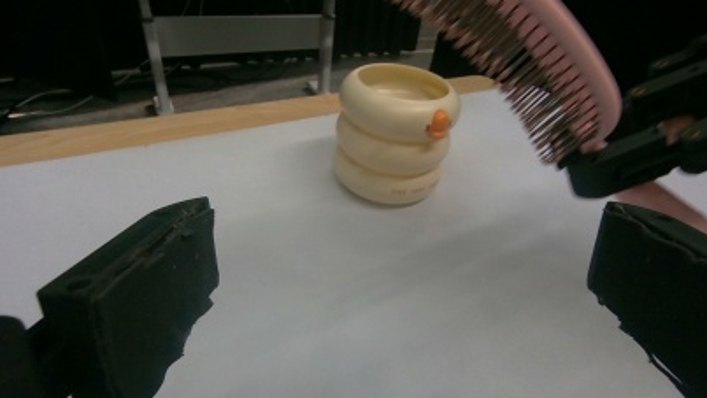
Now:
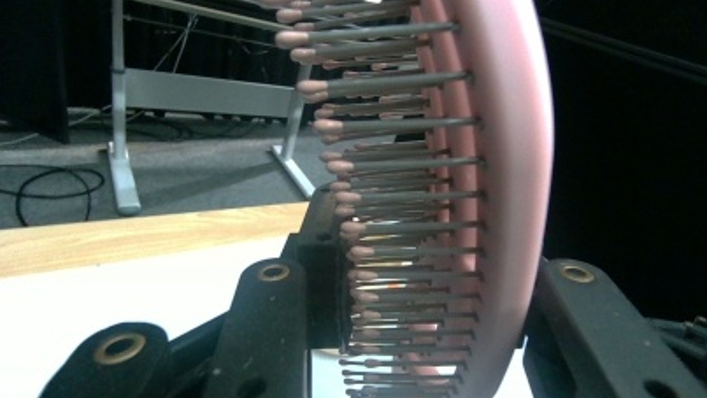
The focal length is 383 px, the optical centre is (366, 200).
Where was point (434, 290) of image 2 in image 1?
moved
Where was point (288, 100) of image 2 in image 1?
[317, 29]
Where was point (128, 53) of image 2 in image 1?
[154, 4]
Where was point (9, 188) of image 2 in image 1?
hidden
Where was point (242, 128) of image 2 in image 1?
[277, 69]
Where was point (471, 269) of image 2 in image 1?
moved
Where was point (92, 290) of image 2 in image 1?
[144, 163]
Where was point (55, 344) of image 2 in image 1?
[117, 202]
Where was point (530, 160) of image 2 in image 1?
moved
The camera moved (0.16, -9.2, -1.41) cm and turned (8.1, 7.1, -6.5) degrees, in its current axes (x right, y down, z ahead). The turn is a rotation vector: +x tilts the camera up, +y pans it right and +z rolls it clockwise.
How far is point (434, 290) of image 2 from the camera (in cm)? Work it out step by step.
In image 1: it moved, so can't triangulate
Estimated depth ≈ 7.6 cm
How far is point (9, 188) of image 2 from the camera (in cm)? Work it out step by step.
In image 1: hidden, so can't triangulate
Estimated depth ≈ 127.2 cm
